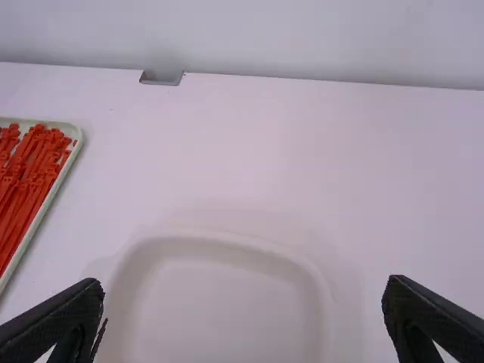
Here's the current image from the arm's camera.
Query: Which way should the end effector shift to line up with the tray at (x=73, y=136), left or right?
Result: left
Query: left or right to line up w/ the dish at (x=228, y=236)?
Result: left
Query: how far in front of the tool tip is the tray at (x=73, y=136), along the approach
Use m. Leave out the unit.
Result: 0.306
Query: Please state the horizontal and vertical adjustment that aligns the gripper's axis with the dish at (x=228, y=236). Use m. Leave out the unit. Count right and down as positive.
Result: [-0.015, 0.089]
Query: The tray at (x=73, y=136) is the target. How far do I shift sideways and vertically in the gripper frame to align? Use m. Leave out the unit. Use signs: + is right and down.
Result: [-0.225, 0.039]
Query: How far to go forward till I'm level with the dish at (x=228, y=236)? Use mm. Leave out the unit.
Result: 155
